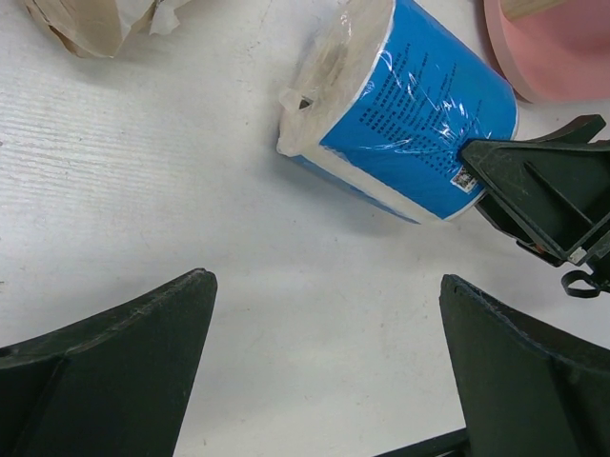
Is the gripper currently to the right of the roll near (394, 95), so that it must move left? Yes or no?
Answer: No.
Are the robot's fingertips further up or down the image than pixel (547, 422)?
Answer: In the image, the robot's fingertips appear further up.
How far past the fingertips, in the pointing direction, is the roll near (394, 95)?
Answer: 94 mm ahead.
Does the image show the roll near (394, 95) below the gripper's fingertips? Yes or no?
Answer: No.
